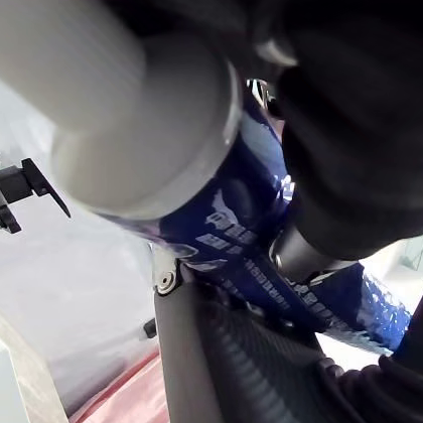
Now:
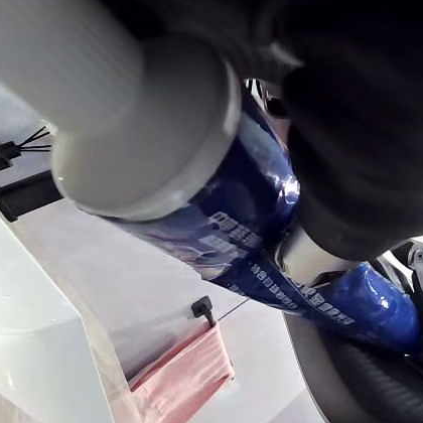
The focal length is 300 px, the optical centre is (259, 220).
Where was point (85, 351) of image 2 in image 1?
[11, 390]
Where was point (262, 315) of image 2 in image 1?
hidden
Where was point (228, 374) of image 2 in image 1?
hidden
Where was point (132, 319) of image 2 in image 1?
[74, 346]
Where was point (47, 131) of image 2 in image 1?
out of view
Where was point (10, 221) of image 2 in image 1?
out of view
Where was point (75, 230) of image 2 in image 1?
[0, 249]
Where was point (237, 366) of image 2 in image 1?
hidden
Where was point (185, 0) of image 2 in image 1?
on the gripper
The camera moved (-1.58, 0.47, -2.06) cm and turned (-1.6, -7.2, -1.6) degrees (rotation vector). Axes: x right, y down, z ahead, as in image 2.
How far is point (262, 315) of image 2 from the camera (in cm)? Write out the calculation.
Same point in image 1: hidden, so can't triangulate
Depth ≈ 102.6 cm
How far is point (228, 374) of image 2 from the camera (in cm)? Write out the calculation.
Same point in image 1: hidden, so can't triangulate
Depth ≈ 98.5 cm
